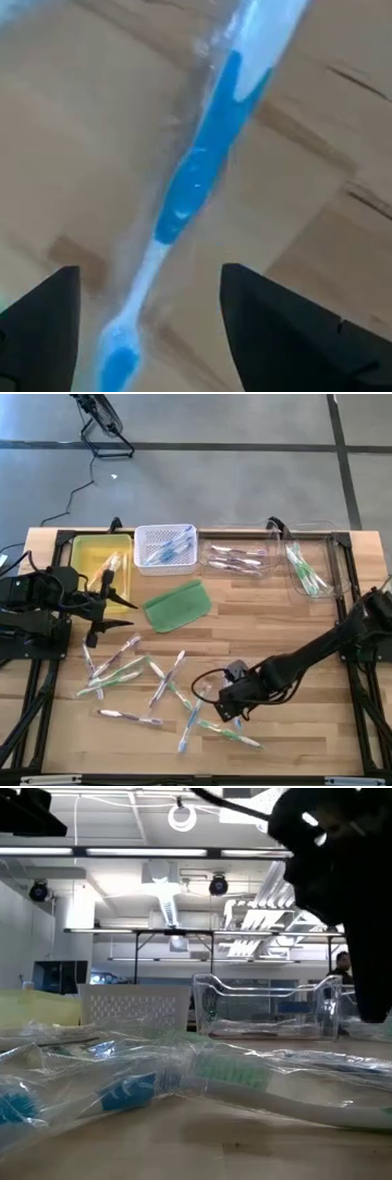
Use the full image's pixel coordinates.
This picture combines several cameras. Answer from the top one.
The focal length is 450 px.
Operator: For this image, determine the depth of the wrapped blue toothbrush at (x=196, y=178). Answer in a sentence.
Robot: The depth is 13.6 cm.
Operator: How far away from the viewer does the spot at pixel (x=314, y=108) sit? Answer in a sentence.
Robot: The camera is 12.8 cm from the spot at pixel (x=314, y=108).
Operator: Does the spot at pixel (x=292, y=118) appear deeper in the image than the spot at pixel (x=42, y=332)? Reply YES or NO.
Robot: YES
Operator: Compute the depth of the spot at pixel (x=297, y=210) in camera coordinates. Answer in a sentence.
Robot: It's 13.5 cm away.
Operator: What distance is there between the wrapped blue toothbrush at (x=196, y=178) and the spot at pixel (x=288, y=26)? Tell me briefly.
Robot: Roughly 4.8 cm.
